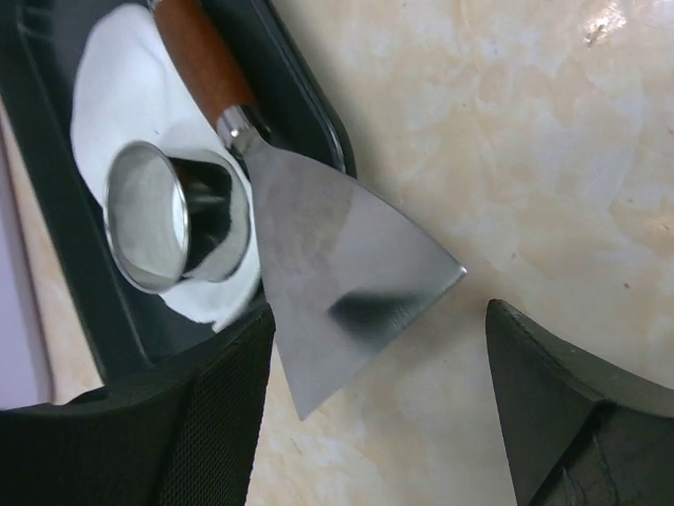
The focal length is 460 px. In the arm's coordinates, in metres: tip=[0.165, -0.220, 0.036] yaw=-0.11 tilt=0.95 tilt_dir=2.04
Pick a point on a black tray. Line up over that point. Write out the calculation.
Black tray: pixel (33, 31)
Where the gripper would land: (383, 312)
Error right in the image ≈ -0.345 m
Error up in the image ≈ 0.163 m
Image right, in the arm's axes = (cos(yaw), sin(yaw)) = (cos(-0.11), sin(-0.11)) = (0.994, -0.110)
Image up, in the arm's axes = (-sin(yaw), cos(yaw)) = (0.110, 0.994)
Move = error right × image right + error up × image up = -0.345 × (0.994, -0.110) + 0.163 × (0.110, 0.994) = (-0.325, 0.200) m
New position = tip + move = (0.165, -0.220) + (-0.325, 0.200) = (-0.160, -0.020) m
Length of the move = √((-0.325)² + 0.200²) = 0.382 m
Lined up to begin with (within 0.02 m)? 0.382 ≥ 0.02, so no
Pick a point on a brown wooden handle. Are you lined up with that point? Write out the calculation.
Brown wooden handle: pixel (200, 55)
Where the gripper would land: (383, 312)
Error right in the image ≈ -0.094 m
Error up in the image ≈ 0.096 m
Image right, in the arm's axes = (cos(yaw), sin(yaw)) = (cos(-0.11), sin(-0.11)) = (0.994, -0.110)
Image up, in the arm's axes = (-sin(yaw), cos(yaw)) = (0.110, 0.994)
Move = error right × image right + error up × image up = -0.094 × (0.994, -0.110) + 0.096 × (0.110, 0.994) = (-0.083, 0.106) m
New position = tip + move = (0.165, -0.220) + (-0.083, 0.106) = (0.082, -0.114) m
Length of the move = √((-0.083)² + 0.106²) = 0.135 m
Lined up (within 0.02 m)? 0.135 ≥ 0.02, so no
